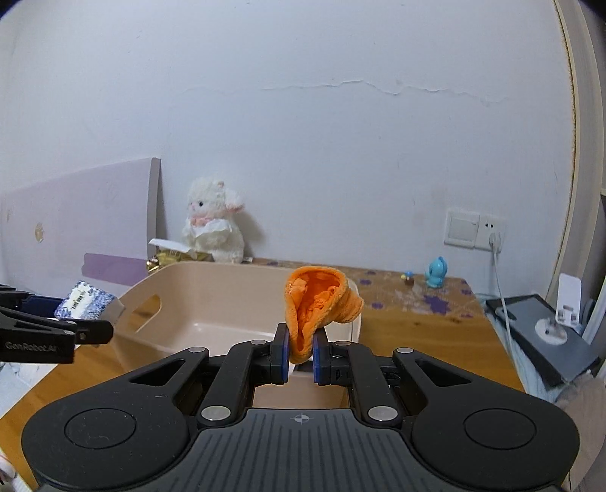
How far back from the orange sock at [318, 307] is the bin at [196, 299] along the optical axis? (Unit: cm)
32.6 cm
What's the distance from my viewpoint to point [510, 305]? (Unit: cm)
58.5 cm
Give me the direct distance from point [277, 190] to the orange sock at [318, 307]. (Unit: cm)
60.8 cm
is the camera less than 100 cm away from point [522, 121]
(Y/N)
Y
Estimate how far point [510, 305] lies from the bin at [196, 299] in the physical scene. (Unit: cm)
73.4 cm
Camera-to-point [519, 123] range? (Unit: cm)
49.0 cm
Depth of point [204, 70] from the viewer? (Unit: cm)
60.5 cm
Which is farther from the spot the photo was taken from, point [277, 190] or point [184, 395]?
point [277, 190]
